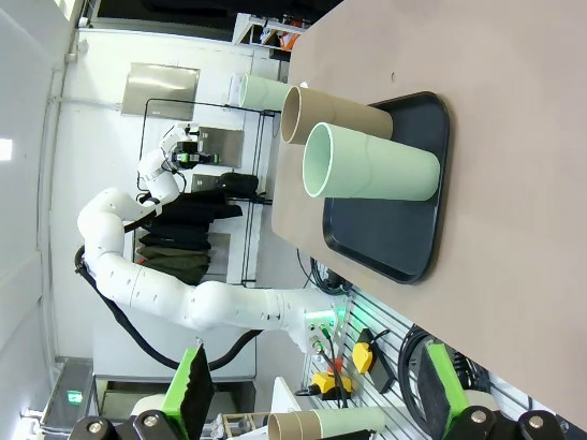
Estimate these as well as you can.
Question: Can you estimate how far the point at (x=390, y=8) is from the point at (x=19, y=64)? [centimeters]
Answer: about 318.6 cm

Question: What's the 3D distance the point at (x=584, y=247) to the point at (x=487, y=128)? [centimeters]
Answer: about 18.0 cm

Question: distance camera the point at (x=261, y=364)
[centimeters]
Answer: about 415.6 cm

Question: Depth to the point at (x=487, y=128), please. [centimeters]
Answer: about 39.6 cm

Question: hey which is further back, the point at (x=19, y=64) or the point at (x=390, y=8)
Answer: the point at (x=19, y=64)

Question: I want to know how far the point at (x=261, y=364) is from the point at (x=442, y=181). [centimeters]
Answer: about 409.2 cm

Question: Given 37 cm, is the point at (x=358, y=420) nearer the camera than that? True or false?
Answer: false

